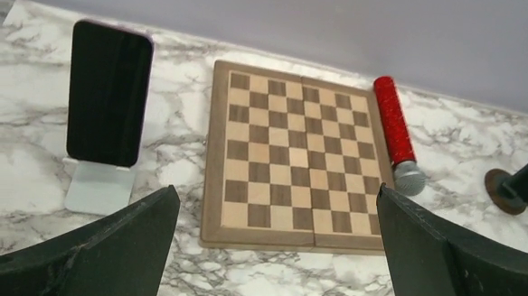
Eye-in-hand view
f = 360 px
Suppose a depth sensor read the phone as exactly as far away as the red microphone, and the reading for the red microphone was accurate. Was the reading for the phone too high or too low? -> too high
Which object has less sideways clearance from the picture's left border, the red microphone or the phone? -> the phone
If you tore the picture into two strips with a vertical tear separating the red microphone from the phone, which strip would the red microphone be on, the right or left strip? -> right
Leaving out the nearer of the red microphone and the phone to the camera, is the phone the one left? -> no
